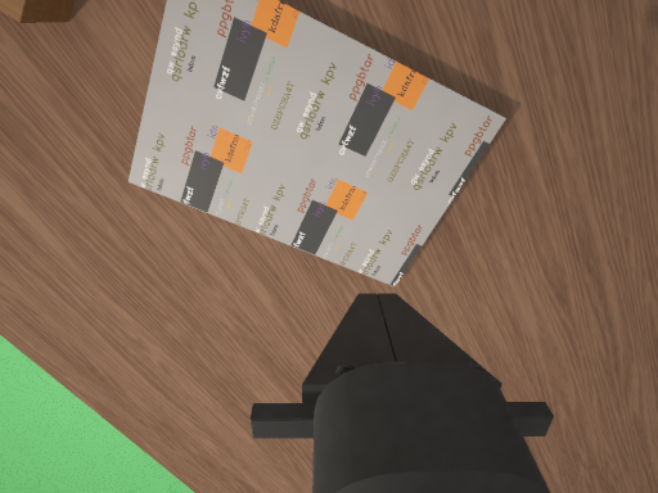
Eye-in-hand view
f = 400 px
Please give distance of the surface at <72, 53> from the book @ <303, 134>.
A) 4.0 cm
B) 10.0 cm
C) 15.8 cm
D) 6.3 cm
C)
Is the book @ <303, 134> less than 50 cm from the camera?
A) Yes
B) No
A)
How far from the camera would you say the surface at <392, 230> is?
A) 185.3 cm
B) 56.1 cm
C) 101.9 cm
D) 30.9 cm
D)
